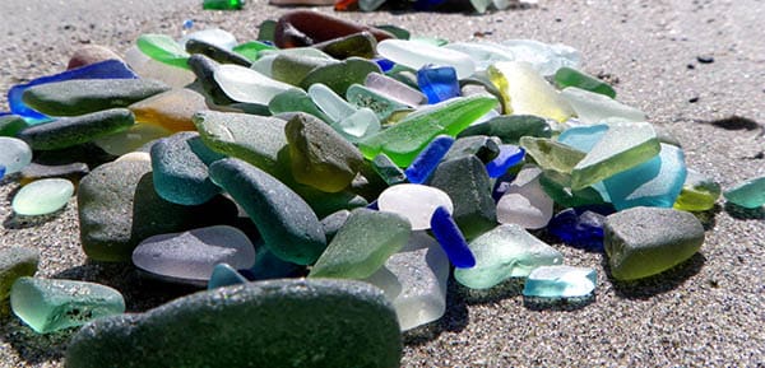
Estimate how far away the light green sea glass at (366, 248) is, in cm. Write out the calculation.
Opposite edges: (308, 276), (410, 225)
Physical size ≈ 2.4 cm
Size in the image = √((410 - 308)² + (276 - 225)²) = 114 px
Focal length ≈ 1190 px
Depth = focal length × physical size / size in the image = 1190 × 2.4 / 114 = 25.1 cm
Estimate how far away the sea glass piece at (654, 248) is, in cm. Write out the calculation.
Opposite edges: (604, 239), (704, 239)
Physical size ≈ 2.3 cm
Size in the image = 704 - 604 = 100 px
Depth = focal length × physical size / size in the image = 1190 × 2.3 / 100 = 27.4 cm
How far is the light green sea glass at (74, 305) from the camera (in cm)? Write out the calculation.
Opposite edges: (10, 303), (124, 310)
Physical size ≈ 2.4 cm
Size in the image = √((124 - 10)² + (310 - 303)²) = 114 px
Depth = focal length × physical size / size in the image = 1190 × 2.4 / 114 = 25.1 cm
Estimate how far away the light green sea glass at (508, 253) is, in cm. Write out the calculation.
Opposite edges: (455, 279), (551, 246)
Physical size ≈ 2.3 cm
Size in the image = √((551 - 455)² + (279 - 246)²) = 102 px
Depth = focal length × physical size / size in the image = 1190 × 2.3 / 102 = 26.8 cm
